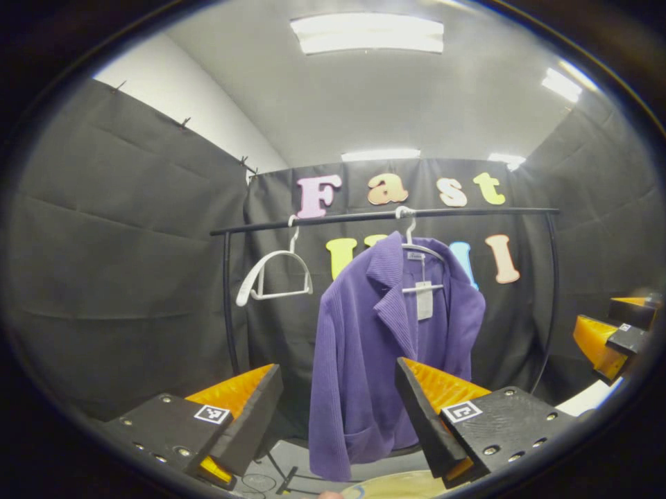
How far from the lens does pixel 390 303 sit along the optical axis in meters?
0.324

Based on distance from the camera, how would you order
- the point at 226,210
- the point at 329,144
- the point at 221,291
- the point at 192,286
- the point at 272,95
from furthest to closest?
the point at 329,144 → the point at 272,95 → the point at 226,210 → the point at 221,291 → the point at 192,286

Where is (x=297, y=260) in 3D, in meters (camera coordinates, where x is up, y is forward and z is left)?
(-0.070, 1.183, 0.193)

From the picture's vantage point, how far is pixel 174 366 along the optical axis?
0.633 m

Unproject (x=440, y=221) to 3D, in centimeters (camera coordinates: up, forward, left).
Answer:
(17.5, 109.9, -58.2)

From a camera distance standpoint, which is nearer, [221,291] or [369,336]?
[369,336]

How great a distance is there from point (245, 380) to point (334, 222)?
1.476ft

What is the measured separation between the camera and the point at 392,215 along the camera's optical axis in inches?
18.96

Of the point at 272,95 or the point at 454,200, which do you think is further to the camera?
the point at 272,95

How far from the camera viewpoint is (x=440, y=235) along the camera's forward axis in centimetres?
105.9

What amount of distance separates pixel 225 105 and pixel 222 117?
0.243 meters

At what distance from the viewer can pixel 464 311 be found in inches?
17.71

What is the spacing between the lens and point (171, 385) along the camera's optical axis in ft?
1.862

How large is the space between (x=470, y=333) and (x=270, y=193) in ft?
4.638

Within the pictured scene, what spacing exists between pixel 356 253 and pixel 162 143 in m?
1.272

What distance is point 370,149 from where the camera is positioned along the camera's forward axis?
297.3cm

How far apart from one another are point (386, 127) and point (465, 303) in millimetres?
2810

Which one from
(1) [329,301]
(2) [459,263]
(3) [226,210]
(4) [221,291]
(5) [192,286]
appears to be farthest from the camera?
(3) [226,210]

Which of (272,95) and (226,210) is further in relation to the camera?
(272,95)

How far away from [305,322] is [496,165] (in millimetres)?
1638

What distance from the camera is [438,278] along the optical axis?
49.8 centimetres

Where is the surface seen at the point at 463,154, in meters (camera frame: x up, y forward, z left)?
(1.565, 2.520, -1.873)

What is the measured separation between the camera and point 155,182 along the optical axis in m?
0.744
